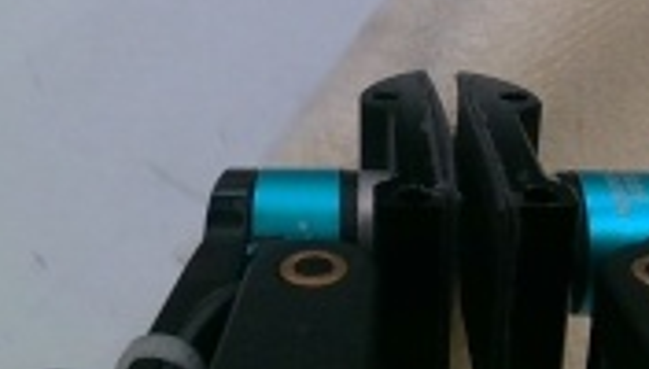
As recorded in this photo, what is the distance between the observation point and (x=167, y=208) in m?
0.245

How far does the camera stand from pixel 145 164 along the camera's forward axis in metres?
0.255

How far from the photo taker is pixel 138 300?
0.750ft

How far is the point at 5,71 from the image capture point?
0.922ft

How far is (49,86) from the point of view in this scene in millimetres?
276

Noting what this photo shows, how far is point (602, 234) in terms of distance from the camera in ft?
0.263

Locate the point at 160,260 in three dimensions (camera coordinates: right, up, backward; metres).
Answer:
(-0.047, -0.021, -0.236)

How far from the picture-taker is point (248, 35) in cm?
28.4

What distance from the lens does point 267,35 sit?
284 mm

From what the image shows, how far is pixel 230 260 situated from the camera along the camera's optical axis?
0.082m

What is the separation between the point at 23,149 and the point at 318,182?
0.650 ft

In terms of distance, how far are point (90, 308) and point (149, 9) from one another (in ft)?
0.390

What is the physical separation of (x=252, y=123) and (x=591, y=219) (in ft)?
0.620

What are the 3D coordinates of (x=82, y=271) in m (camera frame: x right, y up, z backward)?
(-0.068, -0.024, -0.235)

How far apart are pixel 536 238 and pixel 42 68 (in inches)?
9.41

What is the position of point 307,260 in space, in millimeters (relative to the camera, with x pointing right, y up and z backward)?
(-1, -7, -75)

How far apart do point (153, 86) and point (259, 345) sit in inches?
8.70
